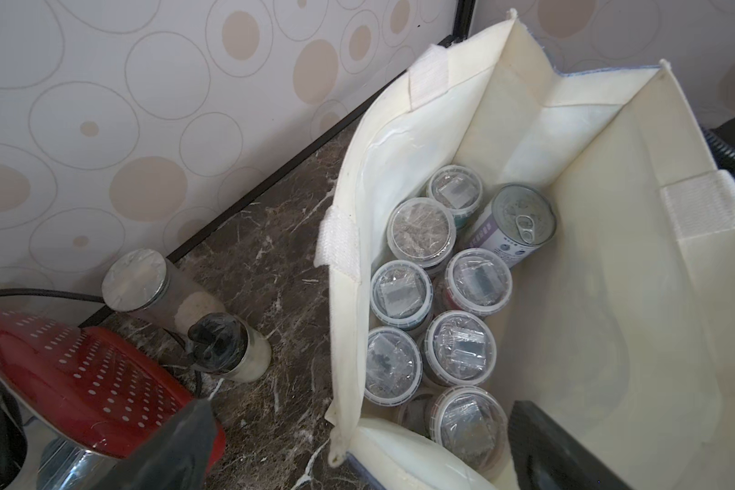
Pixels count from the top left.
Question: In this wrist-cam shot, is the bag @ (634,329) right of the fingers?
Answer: yes

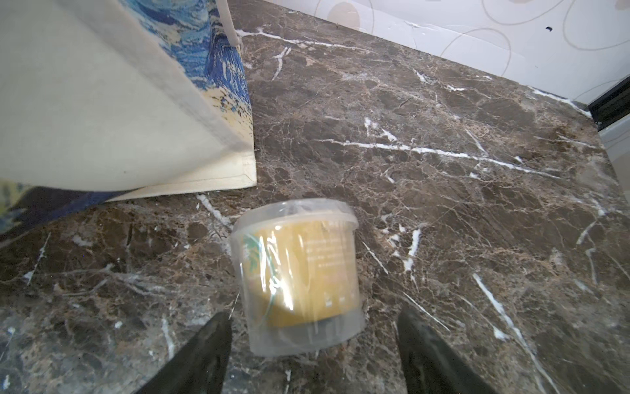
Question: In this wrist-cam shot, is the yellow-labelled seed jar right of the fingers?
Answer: no

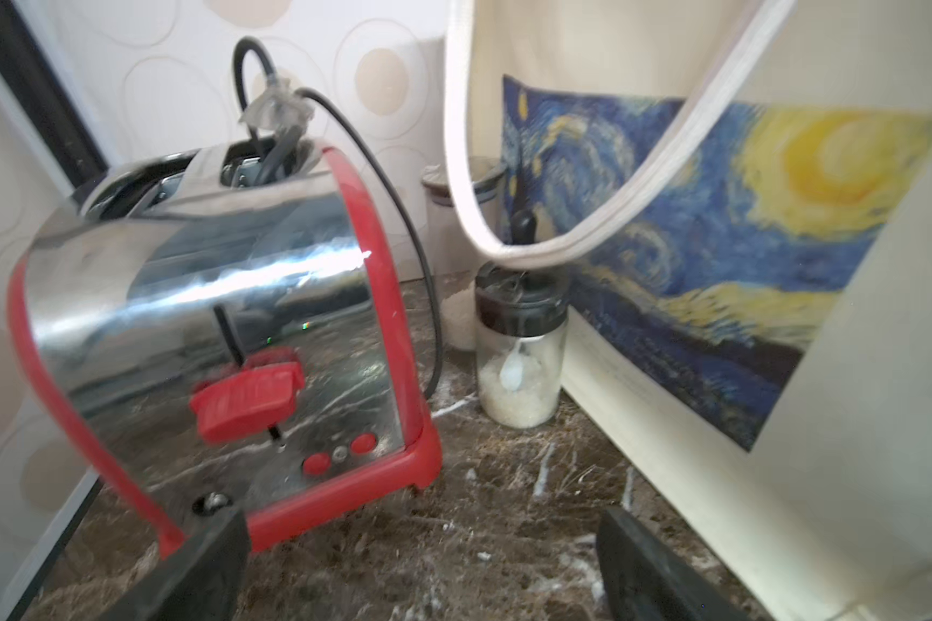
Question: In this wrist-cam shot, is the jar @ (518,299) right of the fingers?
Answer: yes

